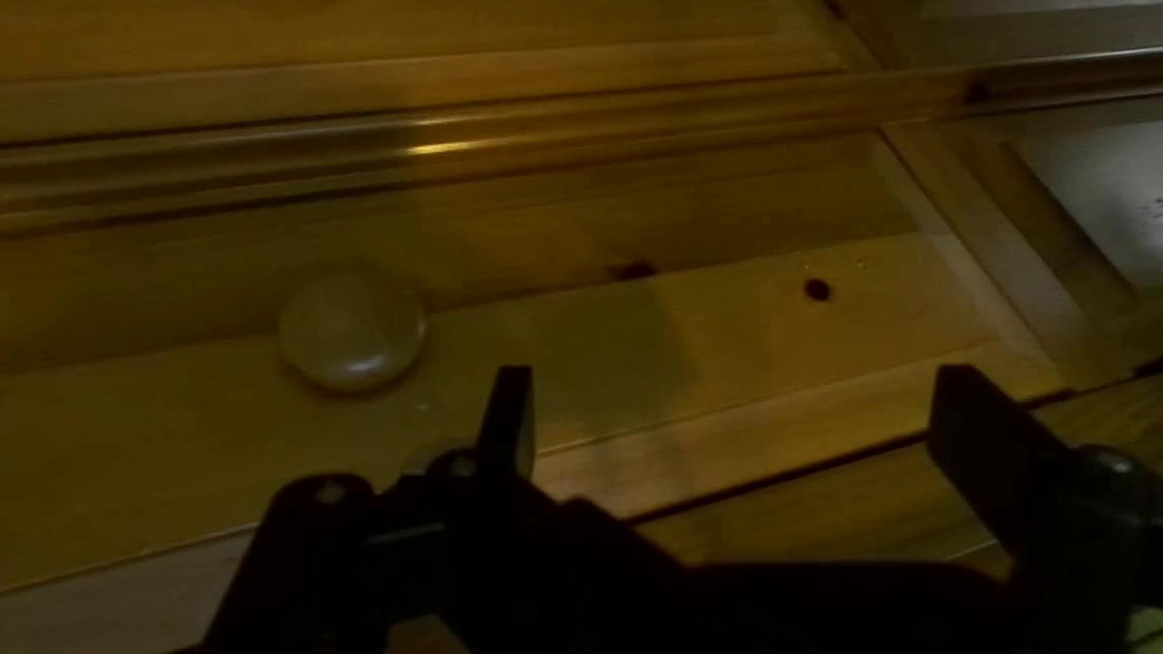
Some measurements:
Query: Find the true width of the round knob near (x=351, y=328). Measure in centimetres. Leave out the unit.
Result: 4.5
